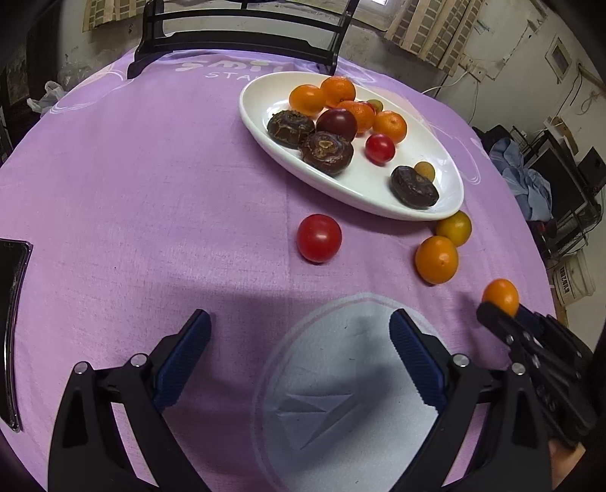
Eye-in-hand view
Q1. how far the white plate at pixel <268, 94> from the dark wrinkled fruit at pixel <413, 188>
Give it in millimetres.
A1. 182 millimeters or so.

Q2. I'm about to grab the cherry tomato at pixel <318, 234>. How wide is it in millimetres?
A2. 28 millimeters wide.

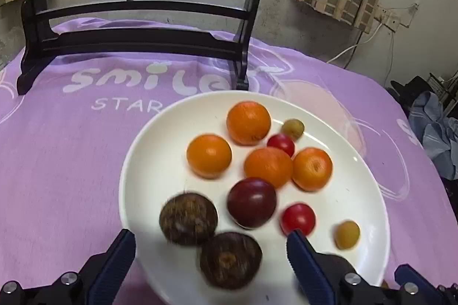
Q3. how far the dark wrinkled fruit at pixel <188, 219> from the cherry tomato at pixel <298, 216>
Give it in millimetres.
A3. 87 millimeters or so.

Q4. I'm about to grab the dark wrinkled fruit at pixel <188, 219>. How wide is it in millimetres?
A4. 42 millimeters wide.

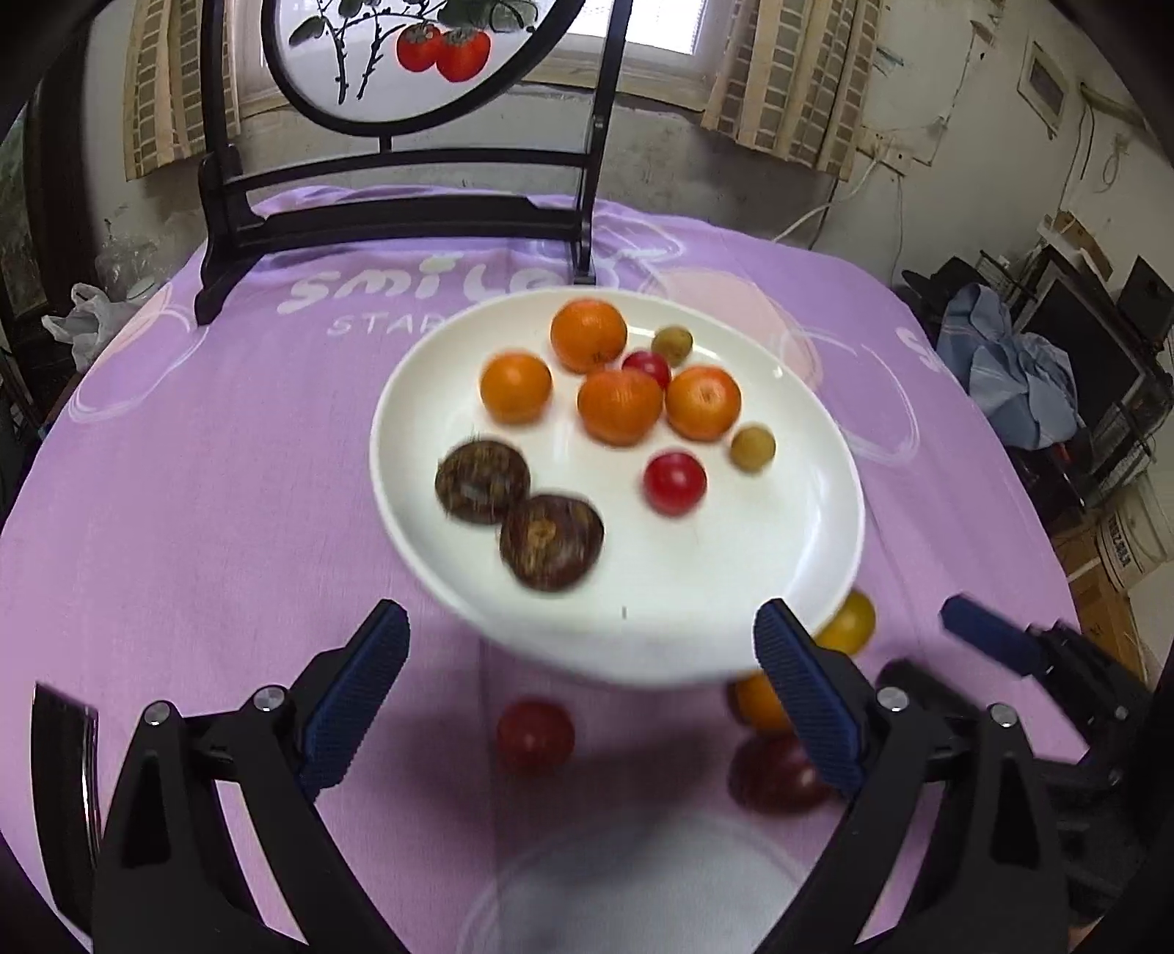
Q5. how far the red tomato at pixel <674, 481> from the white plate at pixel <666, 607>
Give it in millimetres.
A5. 57 millimeters or so.

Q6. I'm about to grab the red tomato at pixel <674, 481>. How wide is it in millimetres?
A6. 30 millimeters wide.

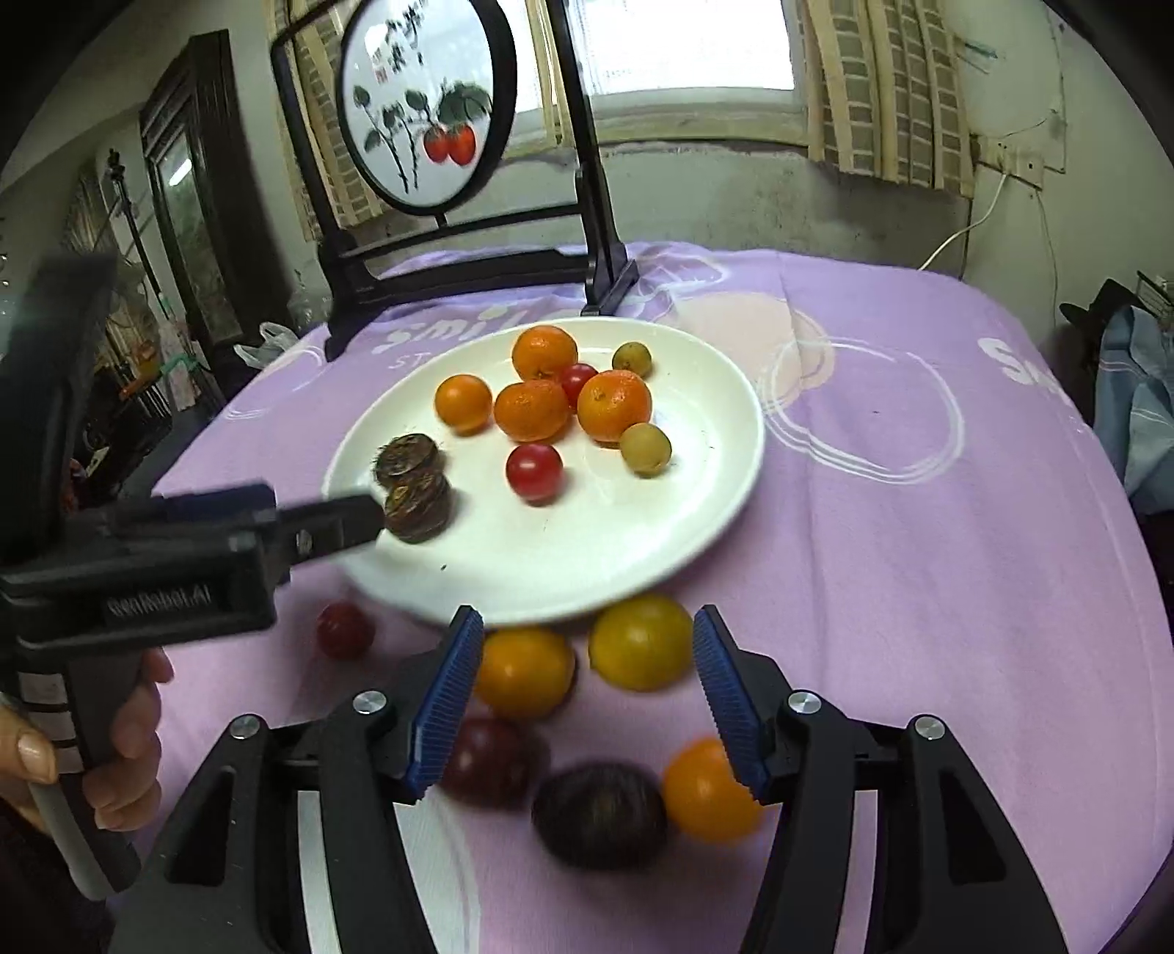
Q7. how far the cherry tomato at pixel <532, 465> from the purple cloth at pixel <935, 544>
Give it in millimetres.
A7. 210 millimeters or so.

